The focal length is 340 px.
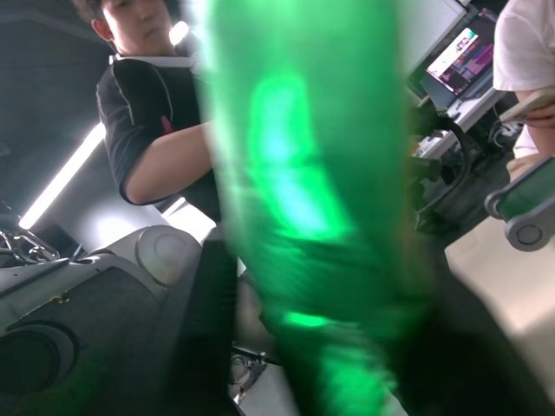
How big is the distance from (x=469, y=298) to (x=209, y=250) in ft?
0.18

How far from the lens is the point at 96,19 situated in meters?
0.77

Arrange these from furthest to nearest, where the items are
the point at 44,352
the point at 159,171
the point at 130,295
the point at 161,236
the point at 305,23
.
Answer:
1. the point at 159,171
2. the point at 161,236
3. the point at 130,295
4. the point at 44,352
5. the point at 305,23

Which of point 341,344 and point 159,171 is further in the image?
point 159,171

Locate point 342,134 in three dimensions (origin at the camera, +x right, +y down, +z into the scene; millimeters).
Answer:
(12, -12, 59)

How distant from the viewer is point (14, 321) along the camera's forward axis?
182 mm

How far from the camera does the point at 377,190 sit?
0.199 ft

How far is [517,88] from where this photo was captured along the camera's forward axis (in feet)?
2.59

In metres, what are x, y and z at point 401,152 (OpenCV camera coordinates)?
(0.022, -0.009, 0.059)

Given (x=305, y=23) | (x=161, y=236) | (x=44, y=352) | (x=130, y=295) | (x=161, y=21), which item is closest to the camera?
(x=305, y=23)

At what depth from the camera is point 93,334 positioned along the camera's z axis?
20.2 cm

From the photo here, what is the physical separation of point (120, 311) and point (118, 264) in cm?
5.3

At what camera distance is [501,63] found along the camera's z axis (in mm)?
800

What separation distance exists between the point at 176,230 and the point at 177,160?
10.12 inches

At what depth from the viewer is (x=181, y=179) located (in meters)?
0.61

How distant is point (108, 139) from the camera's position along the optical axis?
676 millimetres

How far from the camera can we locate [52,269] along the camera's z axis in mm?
224

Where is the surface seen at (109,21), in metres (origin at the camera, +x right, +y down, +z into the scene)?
(-0.375, -0.421, 0.767)

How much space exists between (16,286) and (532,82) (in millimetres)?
990

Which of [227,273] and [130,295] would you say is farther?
[130,295]

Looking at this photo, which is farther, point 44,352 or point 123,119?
point 123,119

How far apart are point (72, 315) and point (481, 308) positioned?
0.715ft

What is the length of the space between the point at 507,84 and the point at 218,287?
0.97 metres
